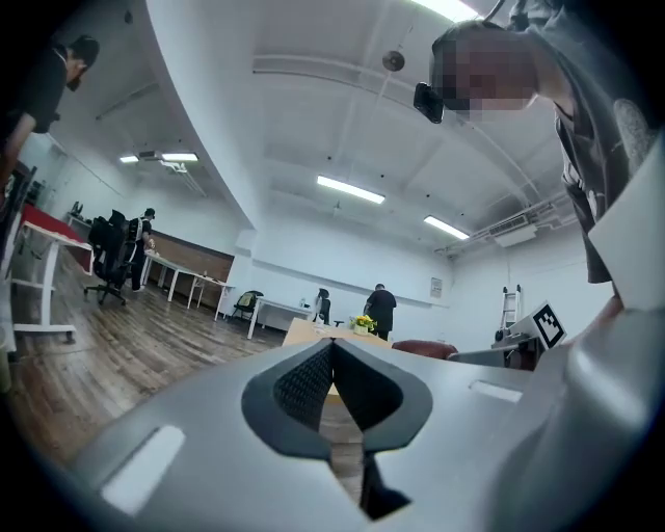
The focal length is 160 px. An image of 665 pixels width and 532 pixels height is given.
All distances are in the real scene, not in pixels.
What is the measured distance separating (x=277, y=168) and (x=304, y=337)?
10.279 feet

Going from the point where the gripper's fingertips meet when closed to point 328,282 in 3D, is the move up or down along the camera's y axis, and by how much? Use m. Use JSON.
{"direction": "down", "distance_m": 0.370}

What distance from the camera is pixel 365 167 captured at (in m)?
2.54

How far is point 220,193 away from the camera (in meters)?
3.42

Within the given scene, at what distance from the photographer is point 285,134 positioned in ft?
7.04

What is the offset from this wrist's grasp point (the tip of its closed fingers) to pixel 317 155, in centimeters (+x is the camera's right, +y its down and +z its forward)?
(-25.0, -198.7, 236.7)

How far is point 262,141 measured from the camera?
2197mm

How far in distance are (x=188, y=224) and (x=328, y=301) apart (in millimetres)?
4003

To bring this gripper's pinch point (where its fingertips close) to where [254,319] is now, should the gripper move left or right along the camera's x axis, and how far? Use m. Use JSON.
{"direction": "left", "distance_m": 1.280}

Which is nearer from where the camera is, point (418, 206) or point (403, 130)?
point (403, 130)

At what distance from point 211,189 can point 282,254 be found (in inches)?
108.13

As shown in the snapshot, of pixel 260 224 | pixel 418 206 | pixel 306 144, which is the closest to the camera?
pixel 306 144

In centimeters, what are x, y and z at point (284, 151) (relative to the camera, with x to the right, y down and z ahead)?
(-86.6, -208.4, 248.6)

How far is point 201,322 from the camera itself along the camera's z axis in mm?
2078

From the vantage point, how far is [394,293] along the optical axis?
12.033 feet

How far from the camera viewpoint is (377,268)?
3.71 meters

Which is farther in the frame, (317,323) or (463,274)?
(463,274)

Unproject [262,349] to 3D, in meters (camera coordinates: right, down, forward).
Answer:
(-1.007, 1.267, 2.033)

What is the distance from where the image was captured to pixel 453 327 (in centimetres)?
351.7

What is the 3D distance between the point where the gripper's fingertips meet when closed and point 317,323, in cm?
118.7

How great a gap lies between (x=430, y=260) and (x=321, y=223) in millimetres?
3167

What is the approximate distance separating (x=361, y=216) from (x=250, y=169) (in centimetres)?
251.7

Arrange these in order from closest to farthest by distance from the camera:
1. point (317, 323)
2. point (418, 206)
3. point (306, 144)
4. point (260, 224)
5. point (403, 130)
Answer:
point (317, 323) → point (403, 130) → point (306, 144) → point (418, 206) → point (260, 224)

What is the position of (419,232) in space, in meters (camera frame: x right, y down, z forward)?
(2.271, -0.808, 3.703)

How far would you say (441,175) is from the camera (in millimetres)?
2196

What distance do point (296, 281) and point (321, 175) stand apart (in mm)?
2227

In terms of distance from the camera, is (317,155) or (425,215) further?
(425,215)
